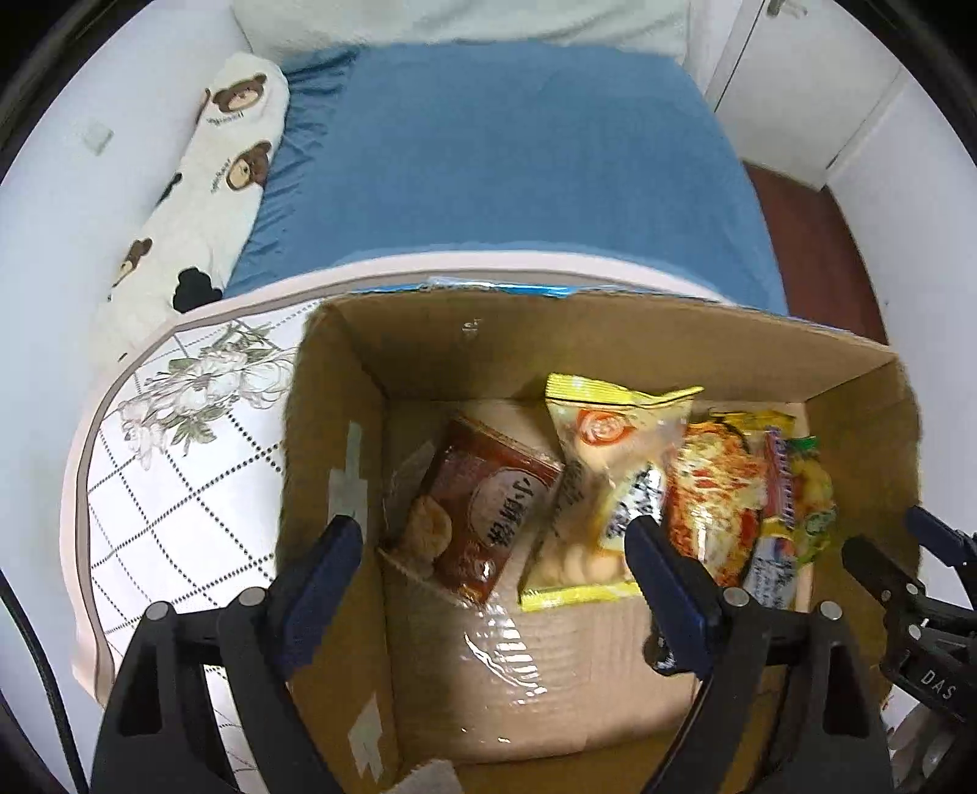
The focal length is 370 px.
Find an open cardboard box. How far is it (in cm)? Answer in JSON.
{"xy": [330, 427], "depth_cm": 12.7}
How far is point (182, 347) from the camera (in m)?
0.253
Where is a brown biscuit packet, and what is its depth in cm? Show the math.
Pixel: (488, 513)
Opposite edges: (437, 581), (509, 438)
Size in the image = sqrt((509 - 437)^2 + (581 - 438)^2) = 160 px
Real size: about 8.2 cm
Depth = focal length * real size / size in the image = 370 * 8.2 / 160 = 19.0 cm
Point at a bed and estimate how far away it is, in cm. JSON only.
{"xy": [500, 165], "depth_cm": 63.8}
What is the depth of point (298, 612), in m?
0.067
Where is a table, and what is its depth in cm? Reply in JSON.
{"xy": [177, 506], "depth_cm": 17.7}
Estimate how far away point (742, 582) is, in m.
0.158
